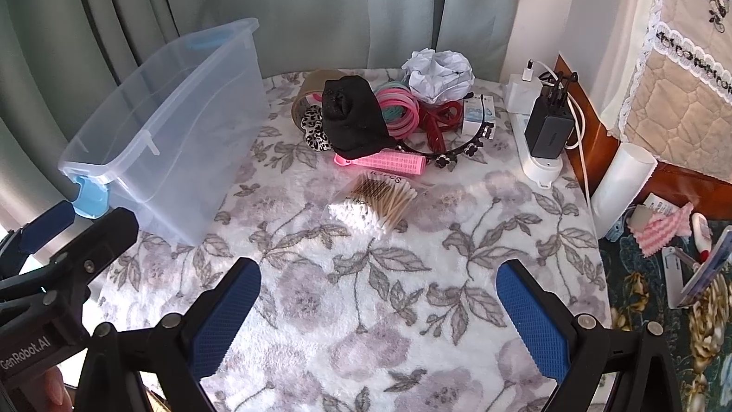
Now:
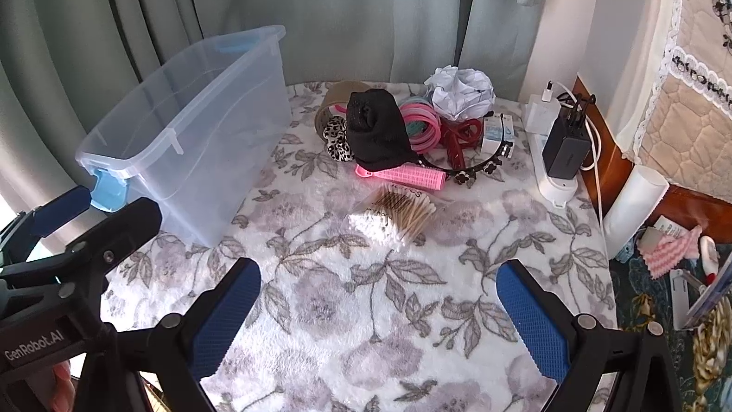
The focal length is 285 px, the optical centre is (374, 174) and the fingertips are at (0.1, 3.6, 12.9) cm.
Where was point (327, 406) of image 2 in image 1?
[318, 400]
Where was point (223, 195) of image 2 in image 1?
[202, 193]
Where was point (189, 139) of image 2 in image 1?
[165, 139]
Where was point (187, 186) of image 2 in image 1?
[166, 187]
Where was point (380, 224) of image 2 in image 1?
[359, 212]
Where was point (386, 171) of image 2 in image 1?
[364, 158]
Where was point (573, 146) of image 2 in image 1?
[556, 125]
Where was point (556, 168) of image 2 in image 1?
[539, 148]
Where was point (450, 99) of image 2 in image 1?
[428, 82]
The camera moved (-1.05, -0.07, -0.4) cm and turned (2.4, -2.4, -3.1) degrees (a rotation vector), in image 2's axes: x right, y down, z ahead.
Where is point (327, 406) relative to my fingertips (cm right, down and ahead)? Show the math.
Match in image 1: (318, 400)
Lens distortion: too large to triangulate
Estimated depth ≈ 17.8 cm
Right of the camera ≈ -3.9 cm
Down from the camera ≈ 19.4 cm
Offset = (right, down, depth) - fingertips = (-3.9, 19.4, 17.8) - (0.1, 3.6, 12.9) = (-4.0, 15.8, 4.9) cm
Between the fingers? no
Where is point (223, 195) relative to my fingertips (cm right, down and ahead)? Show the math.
Match in image 1: (202, 193)
Lens distortion: too large to triangulate
Estimated depth ≈ 29.6 cm
Right of the camera ≈ -17.5 cm
Down from the camera ≈ 2.4 cm
Offset = (right, down, depth) - fingertips = (-17.5, 2.4, 29.6) - (0.1, 3.6, 12.9) = (-17.6, -1.2, 16.7) cm
Between the fingers? no
